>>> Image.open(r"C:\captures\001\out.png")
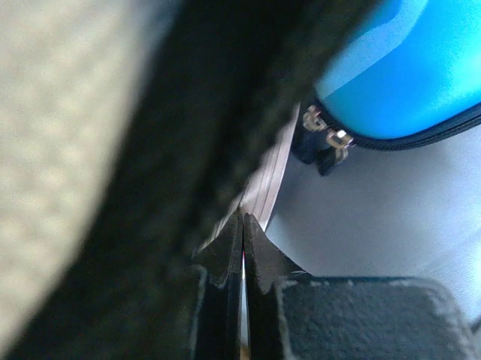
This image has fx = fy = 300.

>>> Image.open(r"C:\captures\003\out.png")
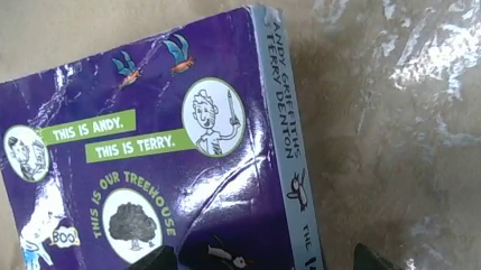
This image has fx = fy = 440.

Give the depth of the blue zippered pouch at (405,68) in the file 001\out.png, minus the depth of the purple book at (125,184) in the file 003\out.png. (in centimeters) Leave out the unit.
-6.0
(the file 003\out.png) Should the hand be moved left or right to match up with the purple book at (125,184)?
left
